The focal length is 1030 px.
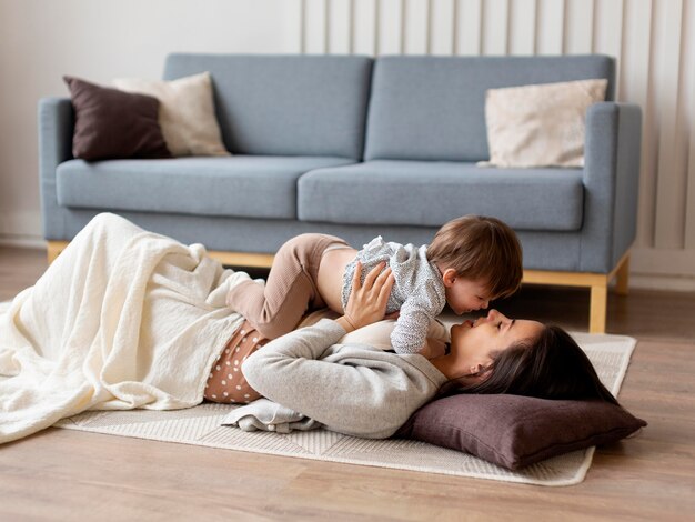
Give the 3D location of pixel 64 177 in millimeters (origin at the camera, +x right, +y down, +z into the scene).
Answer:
(-1050, -311, 3840)

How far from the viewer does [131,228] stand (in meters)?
2.57

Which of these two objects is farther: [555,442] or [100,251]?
[100,251]

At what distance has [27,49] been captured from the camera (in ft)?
16.7

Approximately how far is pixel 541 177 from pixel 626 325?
610 millimetres

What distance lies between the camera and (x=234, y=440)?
2.17 m

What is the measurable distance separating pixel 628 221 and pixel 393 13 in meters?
1.40

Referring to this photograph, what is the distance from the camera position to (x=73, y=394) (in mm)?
2320

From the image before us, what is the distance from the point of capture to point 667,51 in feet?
13.5

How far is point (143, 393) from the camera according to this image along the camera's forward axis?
2.38m

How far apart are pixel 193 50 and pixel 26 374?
262 cm

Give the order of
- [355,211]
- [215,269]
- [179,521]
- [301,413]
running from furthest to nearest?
1. [355,211]
2. [215,269]
3. [301,413]
4. [179,521]

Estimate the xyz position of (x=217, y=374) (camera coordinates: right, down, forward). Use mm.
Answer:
(-301, 263, 2389)

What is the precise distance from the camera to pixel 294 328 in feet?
7.90

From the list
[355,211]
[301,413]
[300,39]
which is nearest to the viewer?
[301,413]

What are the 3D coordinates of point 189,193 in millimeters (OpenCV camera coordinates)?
(-563, -239, 3678)

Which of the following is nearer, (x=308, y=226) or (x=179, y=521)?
(x=179, y=521)

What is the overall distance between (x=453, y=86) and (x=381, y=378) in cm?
211

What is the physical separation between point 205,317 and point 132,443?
385mm

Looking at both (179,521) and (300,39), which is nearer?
(179,521)

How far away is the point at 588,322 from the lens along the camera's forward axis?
11.6ft

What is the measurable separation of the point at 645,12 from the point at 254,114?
1622mm

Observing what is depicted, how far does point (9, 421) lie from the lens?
2.22 m
